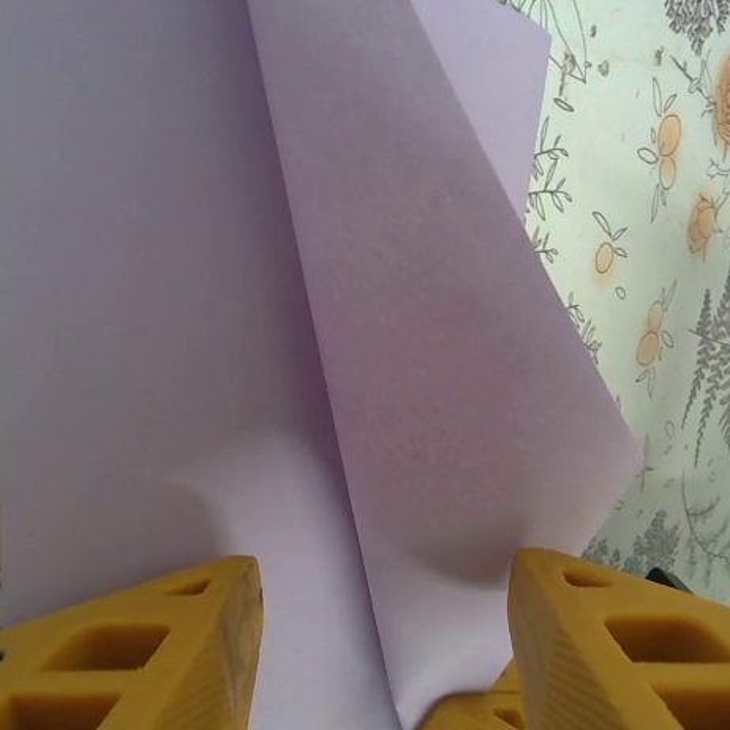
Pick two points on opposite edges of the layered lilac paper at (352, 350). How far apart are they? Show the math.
Real size ~ 7.9 cm
Endpoints: (2, 350), (583, 350)
Size in the image = 583 - 2 = 581 px
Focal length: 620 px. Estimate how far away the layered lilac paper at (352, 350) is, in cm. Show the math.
Depth = focal length * real size / size in the image = 620 * 7.9 / 581 = 8.4 cm
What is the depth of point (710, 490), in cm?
25.5
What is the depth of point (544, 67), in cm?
12.8
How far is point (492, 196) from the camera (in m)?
0.089
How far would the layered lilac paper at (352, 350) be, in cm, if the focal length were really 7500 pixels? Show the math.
Depth = focal length * real size / size in the image = 7500 * 7.9 / 581 = 102.0 cm
